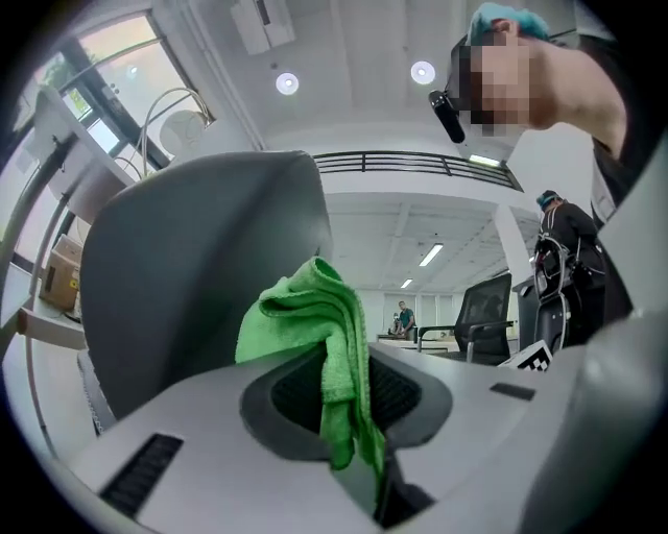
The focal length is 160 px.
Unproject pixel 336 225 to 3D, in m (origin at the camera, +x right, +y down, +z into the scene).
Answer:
(-0.013, -0.914, 3.397)

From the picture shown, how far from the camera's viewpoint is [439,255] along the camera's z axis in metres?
3.99

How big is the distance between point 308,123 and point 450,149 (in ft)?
11.79

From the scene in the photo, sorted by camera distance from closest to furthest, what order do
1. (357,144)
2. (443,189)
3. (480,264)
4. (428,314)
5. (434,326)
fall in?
(434,326) < (443,189) < (357,144) < (480,264) < (428,314)

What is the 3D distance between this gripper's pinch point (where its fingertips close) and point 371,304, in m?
5.96

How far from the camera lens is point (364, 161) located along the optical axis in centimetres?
261.0

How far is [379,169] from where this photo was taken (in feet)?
8.16

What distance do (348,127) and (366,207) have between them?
8.160ft

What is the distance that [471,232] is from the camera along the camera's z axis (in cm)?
286.4

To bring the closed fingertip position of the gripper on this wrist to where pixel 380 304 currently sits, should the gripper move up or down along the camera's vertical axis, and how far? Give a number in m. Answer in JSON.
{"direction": "down", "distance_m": 1.333}

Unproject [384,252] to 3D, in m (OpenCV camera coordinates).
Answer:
(1.333, -0.404, 4.320)

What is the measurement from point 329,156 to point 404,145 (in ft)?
5.79

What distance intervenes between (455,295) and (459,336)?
18.382ft

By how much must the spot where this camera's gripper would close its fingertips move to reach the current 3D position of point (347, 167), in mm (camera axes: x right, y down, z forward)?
(176, -1930, 2553)

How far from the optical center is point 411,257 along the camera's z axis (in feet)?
14.06

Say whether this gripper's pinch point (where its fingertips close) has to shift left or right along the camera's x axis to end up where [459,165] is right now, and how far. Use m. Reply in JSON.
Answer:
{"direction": "right", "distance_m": 2.400}

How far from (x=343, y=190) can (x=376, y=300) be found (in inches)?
179.12

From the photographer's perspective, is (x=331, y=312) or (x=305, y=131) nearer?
(x=331, y=312)

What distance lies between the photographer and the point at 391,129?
10.117 ft

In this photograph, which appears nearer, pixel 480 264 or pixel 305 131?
pixel 305 131

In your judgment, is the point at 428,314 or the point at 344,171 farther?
the point at 428,314

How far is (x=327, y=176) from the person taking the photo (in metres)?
2.38

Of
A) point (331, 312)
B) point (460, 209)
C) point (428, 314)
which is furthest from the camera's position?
point (428, 314)

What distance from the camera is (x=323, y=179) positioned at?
2.36 m

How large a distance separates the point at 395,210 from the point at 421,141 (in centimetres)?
216.3

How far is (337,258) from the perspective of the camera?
5.01 m

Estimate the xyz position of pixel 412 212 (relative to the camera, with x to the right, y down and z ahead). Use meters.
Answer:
(1.416, -1.035, 2.706)
